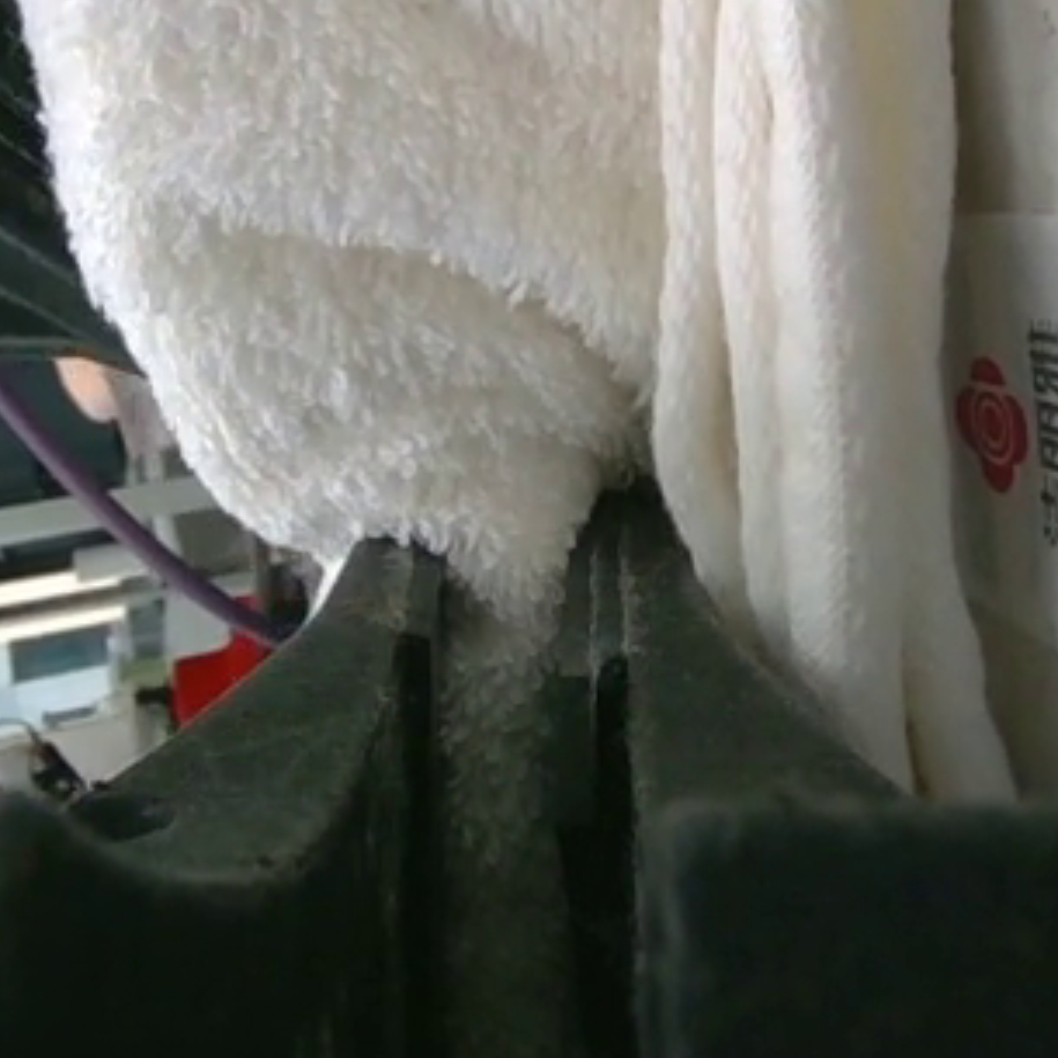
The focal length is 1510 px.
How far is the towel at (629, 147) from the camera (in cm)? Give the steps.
Real size ~ 6.9 cm
Edges: (58, 179), (952, 130)
Size in the image = sqrt((952 - 58)**2 + (179 - 130)**2) = 895 px
Depth = focal length * real size / size in the image = 1510 * 6.9 / 895 = 11.6 cm
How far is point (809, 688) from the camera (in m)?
0.105
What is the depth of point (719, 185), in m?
0.111
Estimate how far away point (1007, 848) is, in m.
0.033
